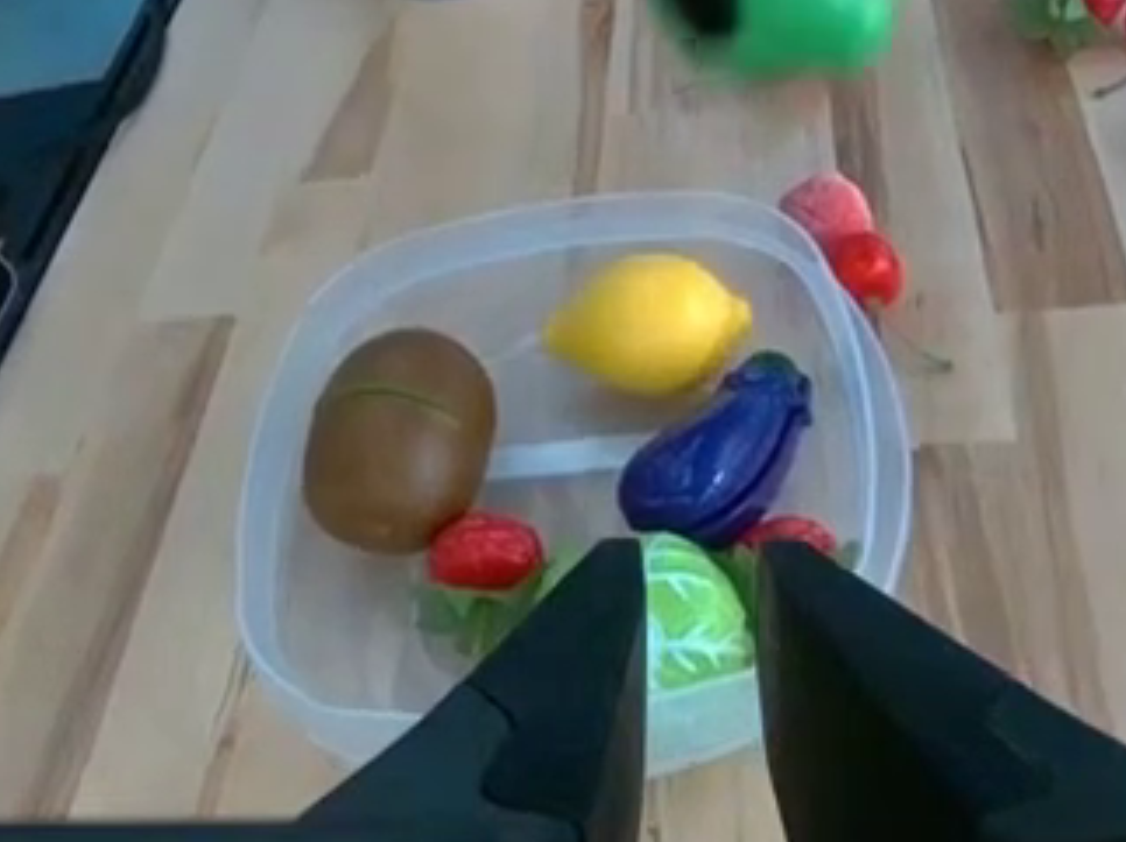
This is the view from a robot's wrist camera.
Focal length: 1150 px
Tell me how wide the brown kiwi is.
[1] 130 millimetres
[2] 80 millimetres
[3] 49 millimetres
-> [3]
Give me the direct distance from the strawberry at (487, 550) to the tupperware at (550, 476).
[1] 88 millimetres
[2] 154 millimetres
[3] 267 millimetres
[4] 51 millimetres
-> [4]
